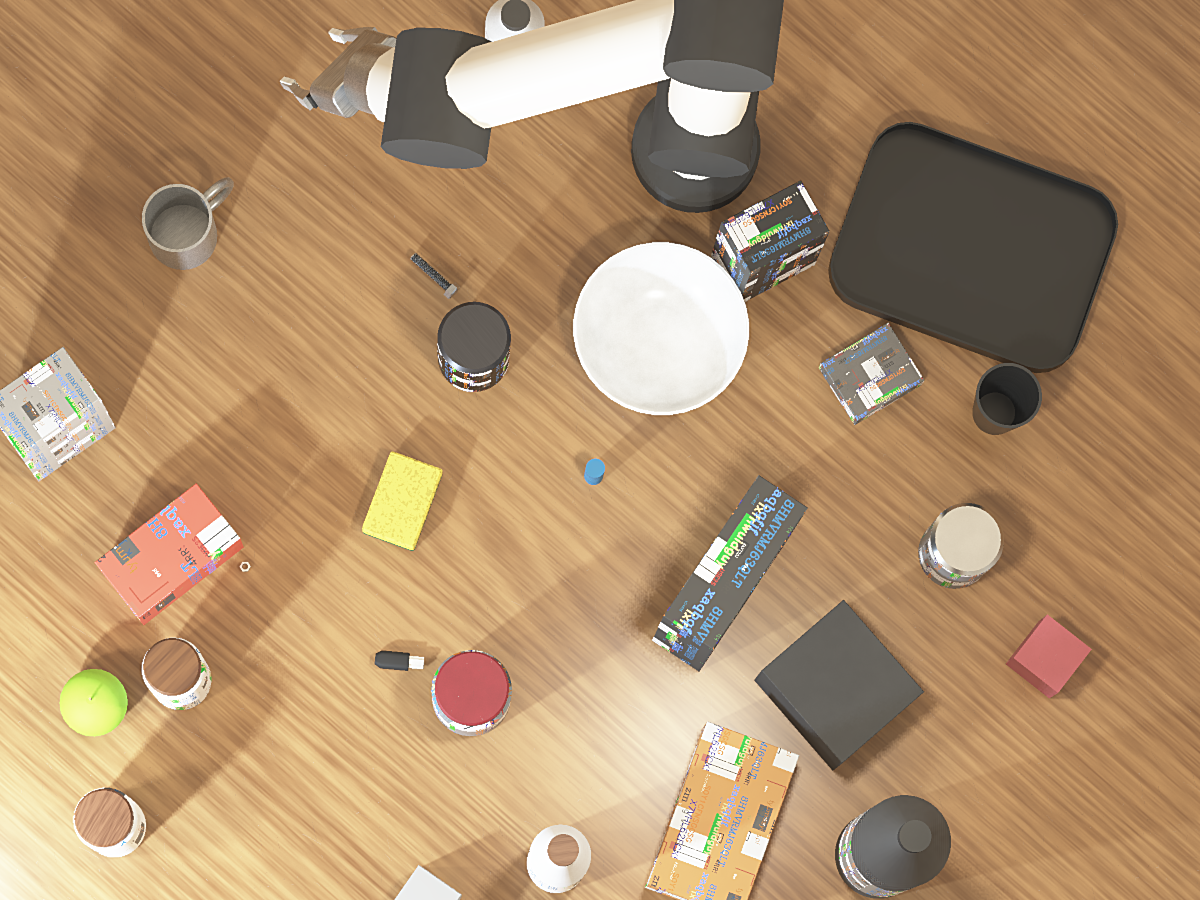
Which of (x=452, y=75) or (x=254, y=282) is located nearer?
(x=452, y=75)

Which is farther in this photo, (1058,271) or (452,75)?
(1058,271)

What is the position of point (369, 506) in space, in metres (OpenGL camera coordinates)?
(-0.237, -0.058, -3.813)

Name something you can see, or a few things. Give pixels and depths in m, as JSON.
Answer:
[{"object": "box", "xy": [169, 554], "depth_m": 3.728}]

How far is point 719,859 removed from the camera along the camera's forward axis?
3.70 meters

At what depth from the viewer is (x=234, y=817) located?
3756mm

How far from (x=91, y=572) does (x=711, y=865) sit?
69.9 cm

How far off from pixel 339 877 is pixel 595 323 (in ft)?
2.05

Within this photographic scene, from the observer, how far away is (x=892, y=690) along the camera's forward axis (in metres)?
3.71

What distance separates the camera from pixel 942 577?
3770mm

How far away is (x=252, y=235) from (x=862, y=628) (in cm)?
75.4

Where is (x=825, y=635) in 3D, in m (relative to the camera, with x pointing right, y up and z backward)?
(0.225, -0.185, -3.713)

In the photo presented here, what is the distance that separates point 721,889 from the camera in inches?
145.51

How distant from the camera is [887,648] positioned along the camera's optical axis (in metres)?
3.81

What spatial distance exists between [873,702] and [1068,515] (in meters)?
0.31

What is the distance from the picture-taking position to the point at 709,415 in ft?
12.61

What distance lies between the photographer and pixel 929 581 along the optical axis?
3.82 metres
